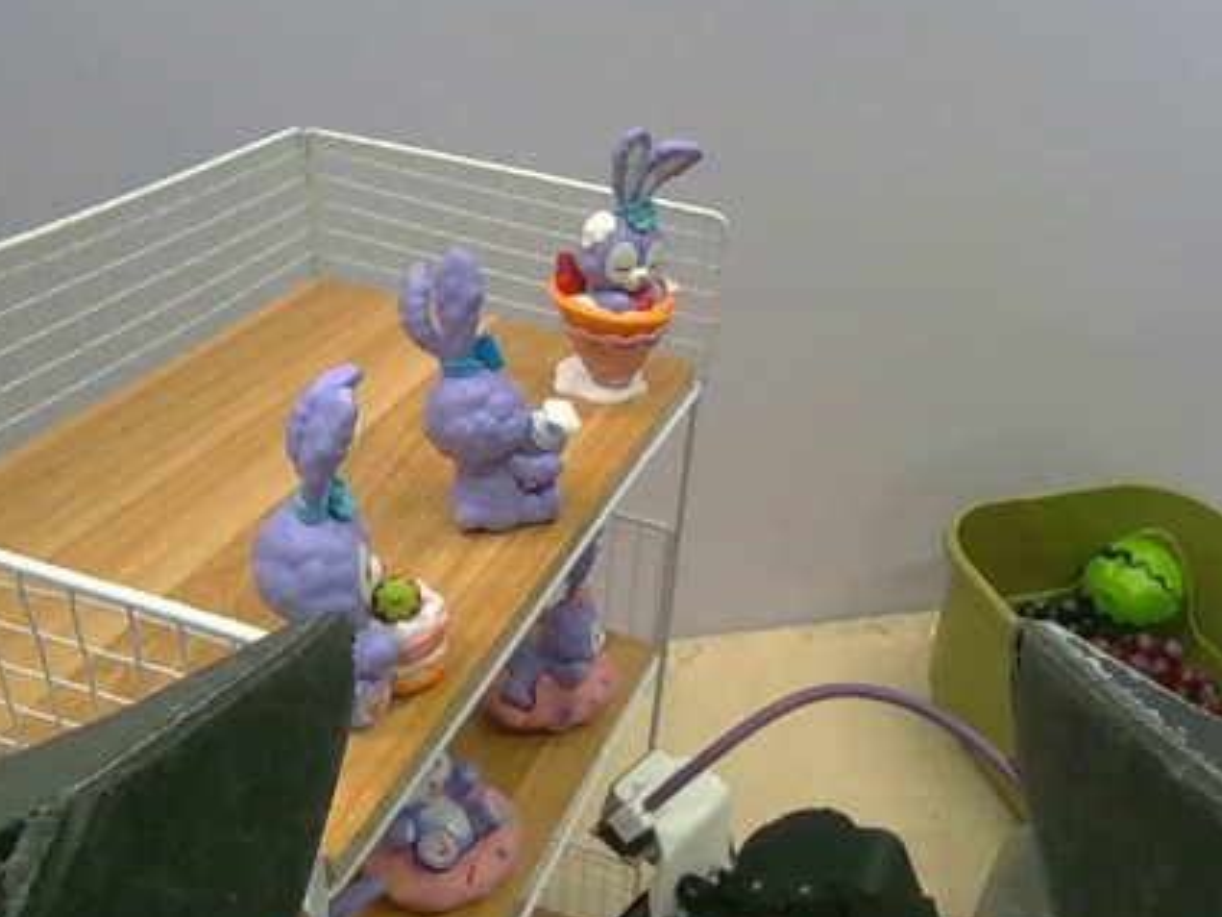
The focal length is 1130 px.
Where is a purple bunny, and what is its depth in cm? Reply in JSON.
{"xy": [485, 428], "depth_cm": 33.0}
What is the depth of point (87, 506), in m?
0.35
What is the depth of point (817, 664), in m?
0.97
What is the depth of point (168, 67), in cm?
62.8
